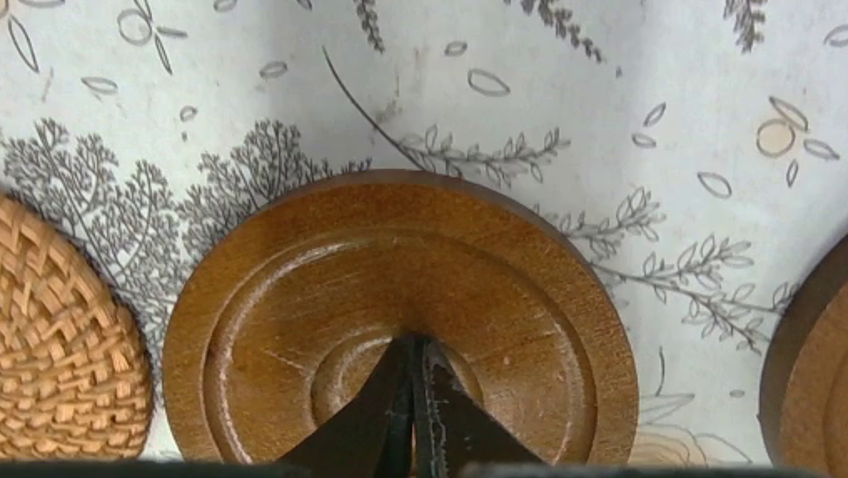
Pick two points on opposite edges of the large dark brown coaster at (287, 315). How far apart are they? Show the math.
True span ~ 9.8 cm
Edges: (172, 317), (616, 317)
Span in pixels = 616 - 172 = 444 px
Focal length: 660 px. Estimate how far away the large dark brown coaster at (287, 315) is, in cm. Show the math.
Distance = focal length * true span / span in pixels = 660 * 9.8 / 444 = 14.6 cm
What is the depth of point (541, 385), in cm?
14.7
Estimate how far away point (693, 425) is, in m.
0.157
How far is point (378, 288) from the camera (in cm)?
14.1
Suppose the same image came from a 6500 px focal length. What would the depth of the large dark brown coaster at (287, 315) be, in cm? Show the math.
Distance = focal length * true span / span in pixels = 6500 * 9.8 / 444 = 143.5 cm
